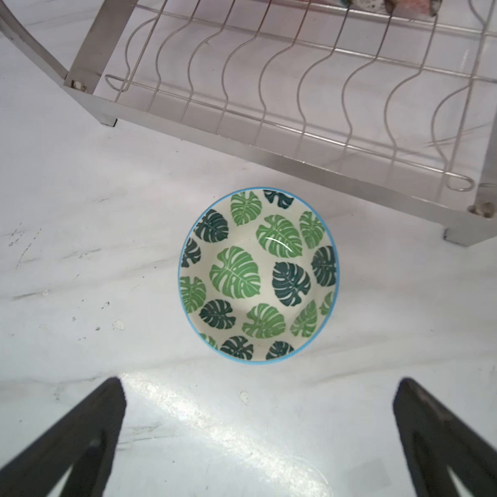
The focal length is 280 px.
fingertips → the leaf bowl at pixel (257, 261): 16.2cm
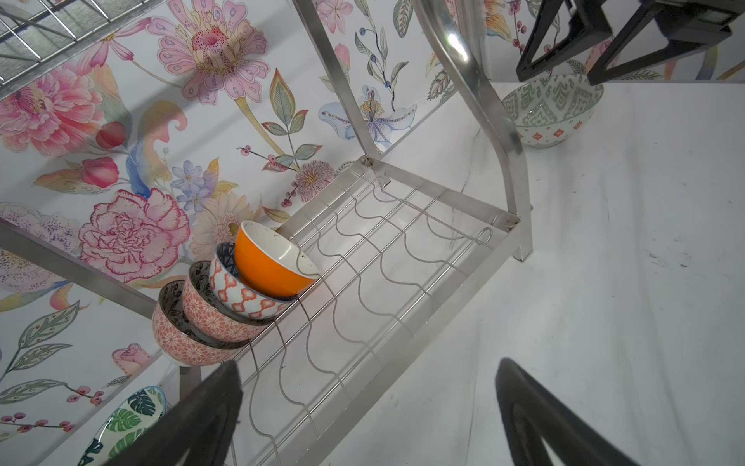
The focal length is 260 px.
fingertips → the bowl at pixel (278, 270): 21.6cm
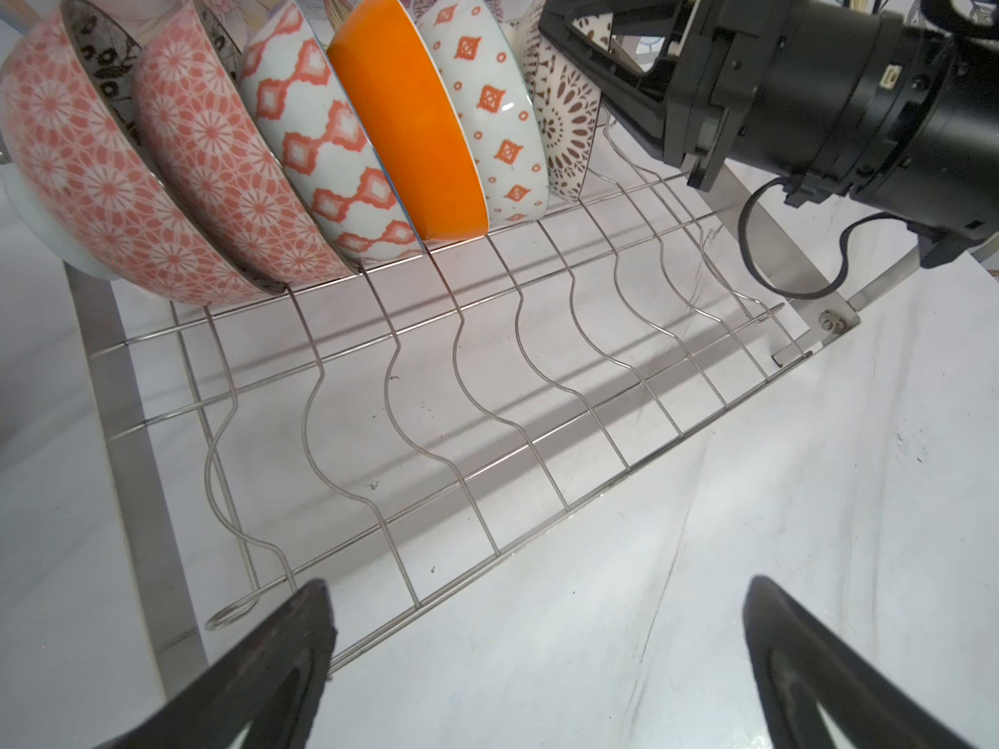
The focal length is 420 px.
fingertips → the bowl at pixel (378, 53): 19.7cm
